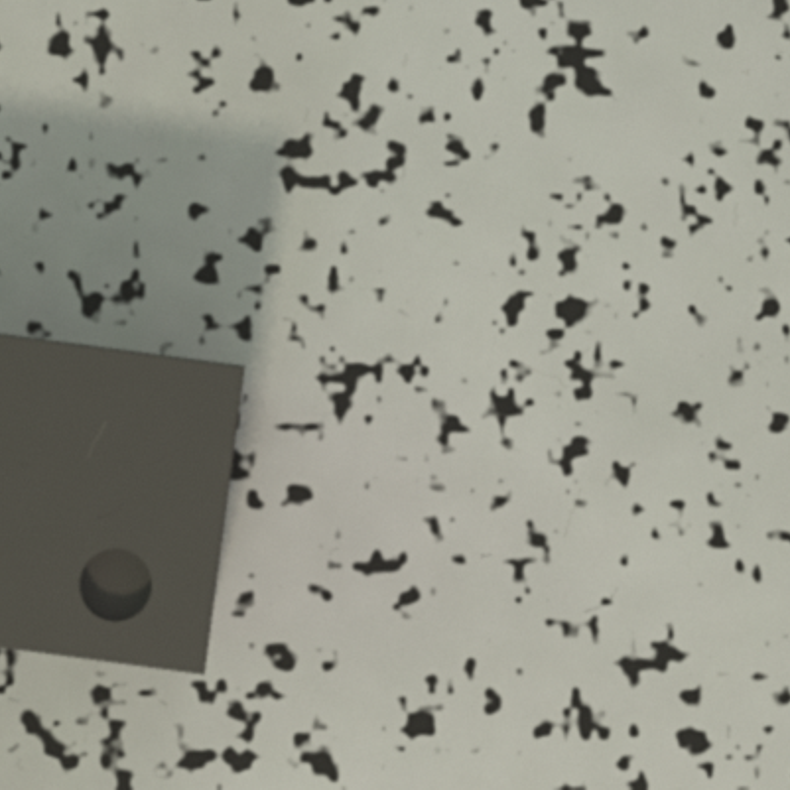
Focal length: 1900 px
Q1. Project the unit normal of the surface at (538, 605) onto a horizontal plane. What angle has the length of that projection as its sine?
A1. 0°

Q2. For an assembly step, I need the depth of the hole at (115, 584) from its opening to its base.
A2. 0.6 centimeters

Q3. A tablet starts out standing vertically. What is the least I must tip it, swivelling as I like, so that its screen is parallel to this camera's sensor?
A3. 84°

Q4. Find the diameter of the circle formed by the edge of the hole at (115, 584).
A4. 1.4 centimeters

